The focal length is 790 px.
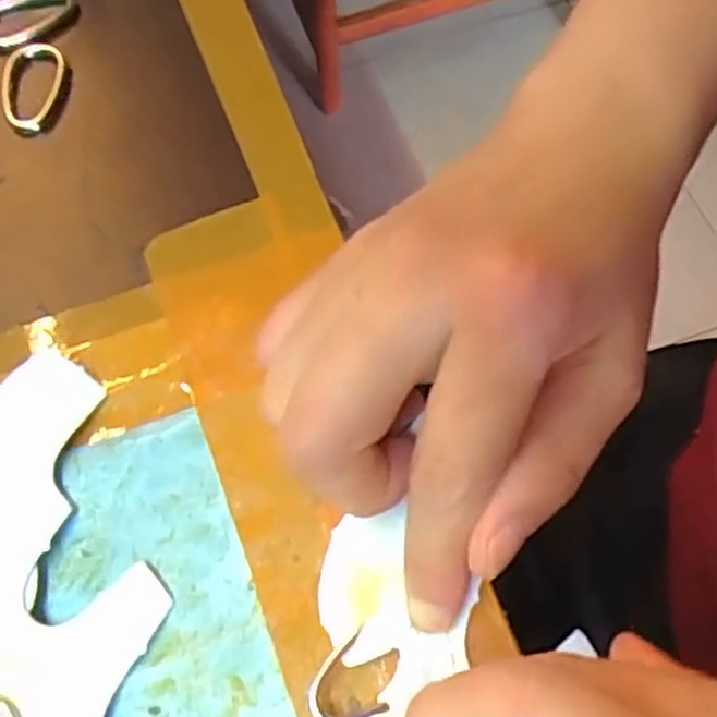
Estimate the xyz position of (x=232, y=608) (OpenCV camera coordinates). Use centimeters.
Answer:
(-3.1, 6.1, 19.0)

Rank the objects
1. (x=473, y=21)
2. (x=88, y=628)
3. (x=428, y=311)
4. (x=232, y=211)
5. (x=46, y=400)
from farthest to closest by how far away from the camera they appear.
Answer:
1. (x=473, y=21)
2. (x=232, y=211)
3. (x=46, y=400)
4. (x=88, y=628)
5. (x=428, y=311)

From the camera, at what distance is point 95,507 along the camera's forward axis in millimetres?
202

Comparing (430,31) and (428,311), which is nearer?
(428,311)

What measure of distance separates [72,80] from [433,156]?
0.958 metres

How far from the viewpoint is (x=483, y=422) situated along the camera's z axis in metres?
0.159

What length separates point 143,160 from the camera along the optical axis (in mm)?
250

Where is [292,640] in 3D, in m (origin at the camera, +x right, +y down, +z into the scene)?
(-0.016, 0.068, 0.187)

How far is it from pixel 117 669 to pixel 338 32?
1.005 meters

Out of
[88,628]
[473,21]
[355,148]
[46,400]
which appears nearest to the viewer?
[88,628]

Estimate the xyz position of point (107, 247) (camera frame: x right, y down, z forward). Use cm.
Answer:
(-7.4, -3.2, 23.5)

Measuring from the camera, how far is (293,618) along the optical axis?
7.44 inches

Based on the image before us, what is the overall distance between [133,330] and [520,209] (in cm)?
11.2

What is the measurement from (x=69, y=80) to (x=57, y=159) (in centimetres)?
2.9

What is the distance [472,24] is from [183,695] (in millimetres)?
1280

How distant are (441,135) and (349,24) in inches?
8.89

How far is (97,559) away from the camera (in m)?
0.196

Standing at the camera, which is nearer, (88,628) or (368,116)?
(88,628)

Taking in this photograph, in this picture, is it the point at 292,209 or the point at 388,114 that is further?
the point at 388,114

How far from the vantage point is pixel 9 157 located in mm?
247

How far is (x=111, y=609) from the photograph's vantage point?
18.7cm

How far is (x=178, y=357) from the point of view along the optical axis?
0.721ft

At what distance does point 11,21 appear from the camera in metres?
0.267
